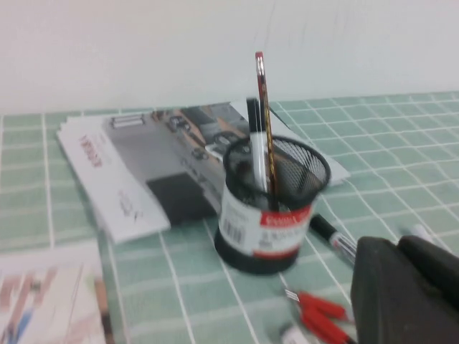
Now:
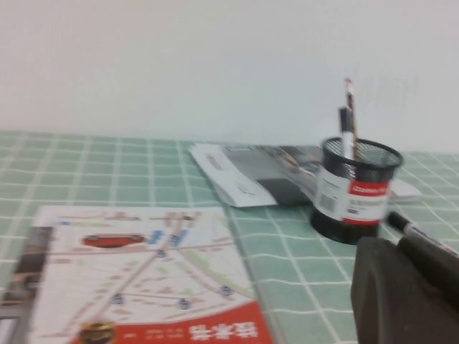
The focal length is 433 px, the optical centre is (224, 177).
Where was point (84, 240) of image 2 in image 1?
out of view
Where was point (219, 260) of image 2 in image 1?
out of view
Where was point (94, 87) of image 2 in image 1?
out of view
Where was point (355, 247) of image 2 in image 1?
[271, 284]
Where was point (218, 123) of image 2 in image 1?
[98, 86]
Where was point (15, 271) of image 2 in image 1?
out of view
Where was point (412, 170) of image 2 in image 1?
[339, 128]
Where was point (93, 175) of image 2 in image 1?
out of view
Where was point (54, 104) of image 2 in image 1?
out of view
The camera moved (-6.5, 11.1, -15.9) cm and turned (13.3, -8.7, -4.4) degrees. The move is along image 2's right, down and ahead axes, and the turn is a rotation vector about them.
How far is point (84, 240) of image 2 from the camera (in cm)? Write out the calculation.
Match in image 1: out of view, so can't triangulate
Depth by eye ≈ 44.1 cm
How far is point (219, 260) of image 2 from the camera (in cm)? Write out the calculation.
Match in image 1: out of view, so can't triangulate
Depth by eye ≈ 43.3 cm
